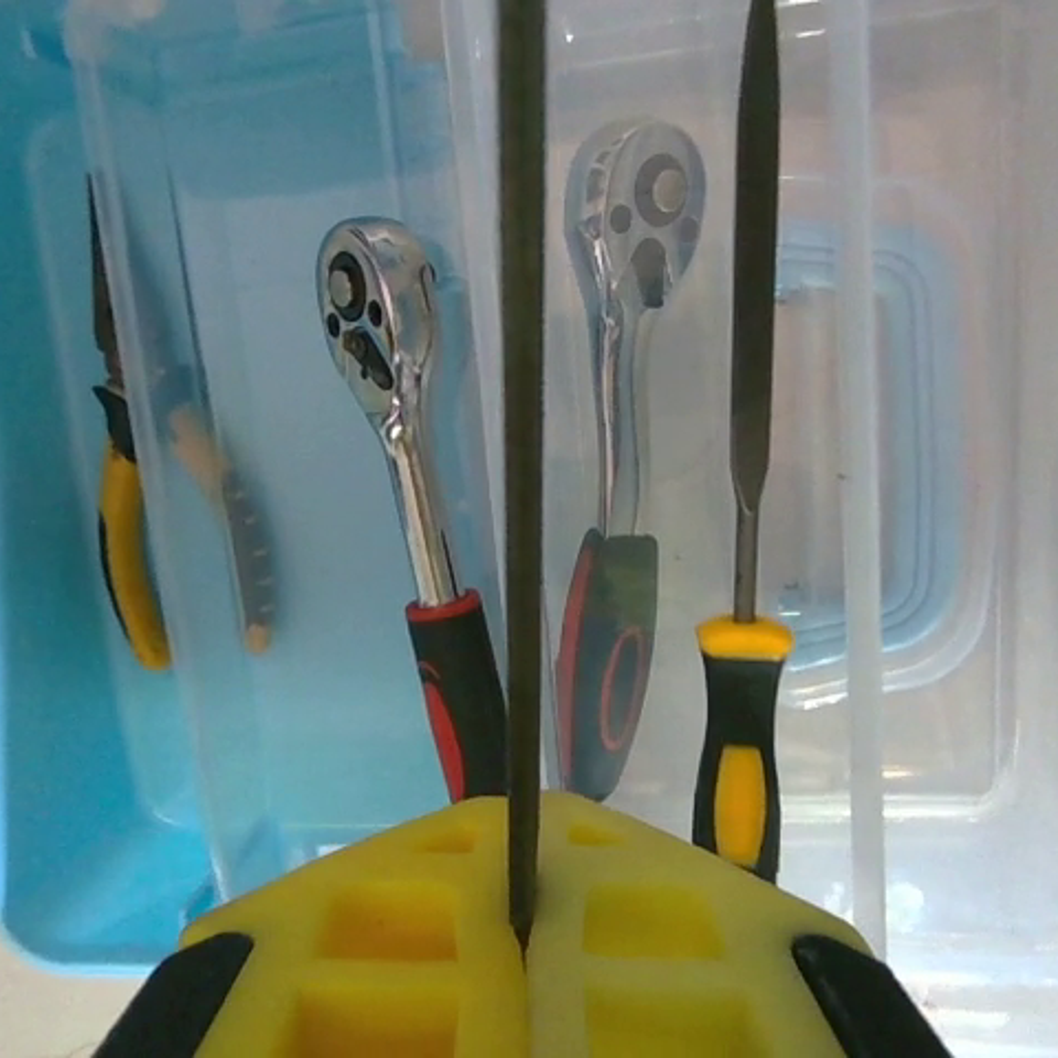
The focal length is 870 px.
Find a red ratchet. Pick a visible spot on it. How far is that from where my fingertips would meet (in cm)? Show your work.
Where the fingertips would meet: pixel (521, 838), depth ≈ 9.4 cm
Red ratchet: pixel (638, 175), depth ≈ 16.8 cm
Ahead = object depth - fingertip depth = 16.8 - 9.4 = 7.4 cm
Right of the fingertips ≈ 2.4 cm
Down from the fingertips ≈ -10.3 cm
Total distance = √(ahead² + right² + down²) = √(7.4² + 2.4² + (-10.3)²) = 12.9 cm
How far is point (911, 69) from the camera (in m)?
0.235
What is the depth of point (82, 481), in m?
0.297
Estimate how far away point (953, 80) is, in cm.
23.4
